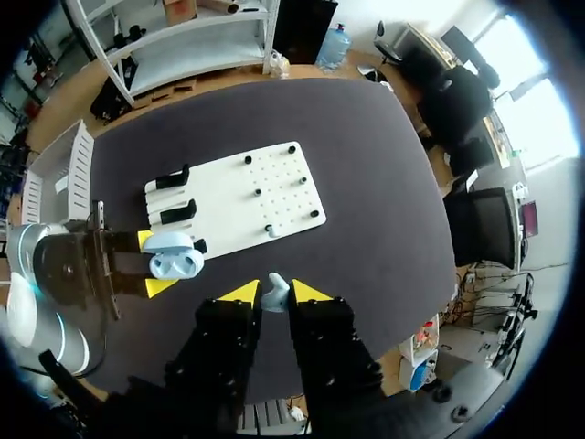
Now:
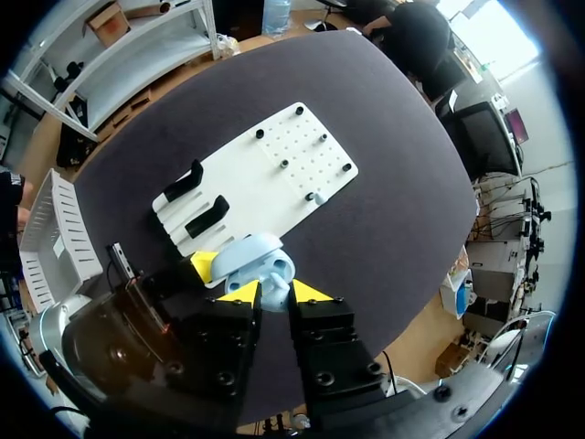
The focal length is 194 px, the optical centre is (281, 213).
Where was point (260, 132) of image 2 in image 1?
[249, 158]
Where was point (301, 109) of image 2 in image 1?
[293, 149]
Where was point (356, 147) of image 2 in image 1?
[332, 198]
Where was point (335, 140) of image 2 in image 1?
[315, 186]
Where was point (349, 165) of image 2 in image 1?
[317, 213]
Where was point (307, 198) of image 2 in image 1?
[265, 229]
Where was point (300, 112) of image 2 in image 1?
[291, 152]
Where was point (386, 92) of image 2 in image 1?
[391, 154]
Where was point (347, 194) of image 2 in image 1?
[307, 238]
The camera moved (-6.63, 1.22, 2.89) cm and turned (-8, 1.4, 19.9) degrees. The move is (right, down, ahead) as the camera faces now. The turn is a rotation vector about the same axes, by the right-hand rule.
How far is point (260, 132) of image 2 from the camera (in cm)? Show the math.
In image 1: (249, 158)
Lens distortion: too large to triangulate
Depth by eye ≈ 27.1 cm
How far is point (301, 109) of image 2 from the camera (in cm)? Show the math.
In image 1: (293, 149)
Lens distortion: too large to triangulate
Depth by eye ≈ 28.7 cm
